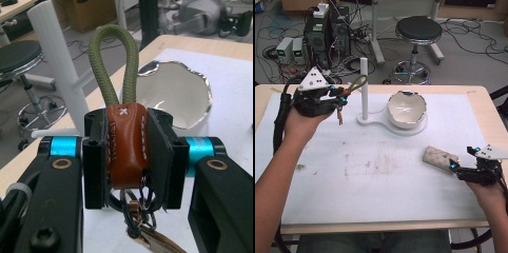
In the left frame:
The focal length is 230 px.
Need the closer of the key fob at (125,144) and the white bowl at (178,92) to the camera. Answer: The key fob
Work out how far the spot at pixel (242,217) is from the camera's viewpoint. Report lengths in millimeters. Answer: 55 millimeters
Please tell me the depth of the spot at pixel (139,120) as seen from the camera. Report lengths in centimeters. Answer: 10.0 centimeters
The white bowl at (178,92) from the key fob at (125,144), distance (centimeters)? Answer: 30.5 centimeters
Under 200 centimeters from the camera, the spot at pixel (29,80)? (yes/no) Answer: Yes
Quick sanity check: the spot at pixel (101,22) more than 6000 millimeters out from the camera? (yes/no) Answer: No
